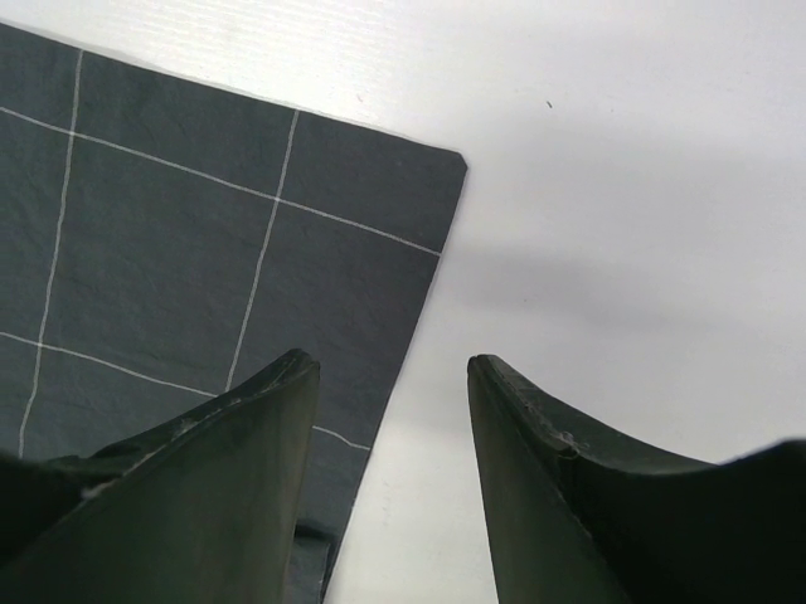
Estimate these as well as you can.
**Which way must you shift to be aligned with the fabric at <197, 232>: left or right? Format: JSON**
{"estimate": "left"}

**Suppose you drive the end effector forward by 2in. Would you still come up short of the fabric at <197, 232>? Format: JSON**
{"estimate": true}

